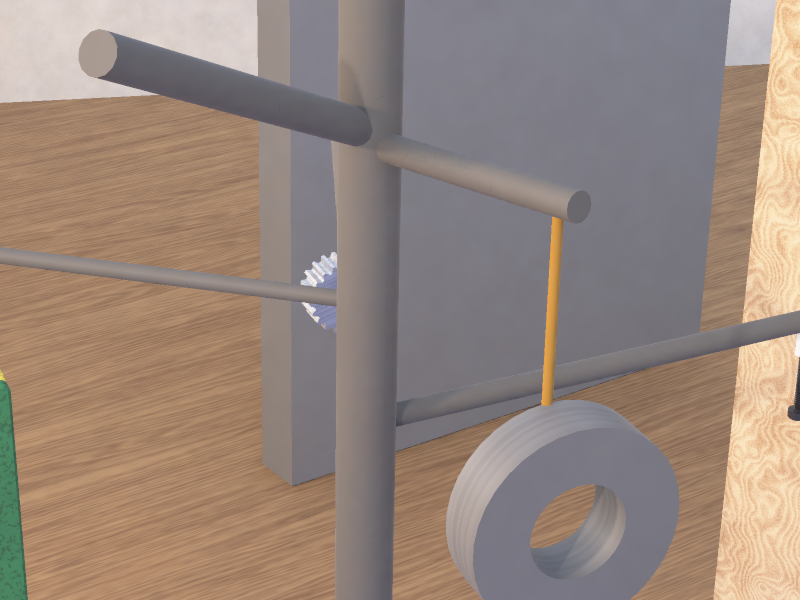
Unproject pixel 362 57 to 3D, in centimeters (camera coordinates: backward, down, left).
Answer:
(-56.3, -7.4, 1.1)

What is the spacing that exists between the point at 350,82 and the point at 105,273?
0.383 feet

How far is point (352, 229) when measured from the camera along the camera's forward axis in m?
0.587

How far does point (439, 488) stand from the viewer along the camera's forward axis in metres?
2.389

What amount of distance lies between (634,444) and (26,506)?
1.876 meters

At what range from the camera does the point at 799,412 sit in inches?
27.26

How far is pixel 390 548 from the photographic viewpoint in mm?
641

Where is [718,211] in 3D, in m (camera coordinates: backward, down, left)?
(-3.310, -0.158, -0.569)

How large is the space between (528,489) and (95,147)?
3.103 metres

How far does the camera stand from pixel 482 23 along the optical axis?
230.1 cm

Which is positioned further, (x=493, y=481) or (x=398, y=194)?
(x=398, y=194)

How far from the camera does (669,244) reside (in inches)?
104.37

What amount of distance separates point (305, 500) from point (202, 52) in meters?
1.700

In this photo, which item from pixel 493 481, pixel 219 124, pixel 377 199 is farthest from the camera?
pixel 219 124

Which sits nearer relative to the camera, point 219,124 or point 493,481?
point 493,481

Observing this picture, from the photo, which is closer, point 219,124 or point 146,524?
point 146,524

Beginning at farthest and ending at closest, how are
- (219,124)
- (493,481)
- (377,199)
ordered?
1. (219,124)
2. (377,199)
3. (493,481)

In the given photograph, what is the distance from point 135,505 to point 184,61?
1897 mm

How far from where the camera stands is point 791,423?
899 mm

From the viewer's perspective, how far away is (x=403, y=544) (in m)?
2.263

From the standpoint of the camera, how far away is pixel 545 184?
1.716 feet

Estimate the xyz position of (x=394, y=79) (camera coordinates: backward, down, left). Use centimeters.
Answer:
(-56.9, -6.8, 0.2)

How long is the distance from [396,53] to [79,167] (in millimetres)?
2951
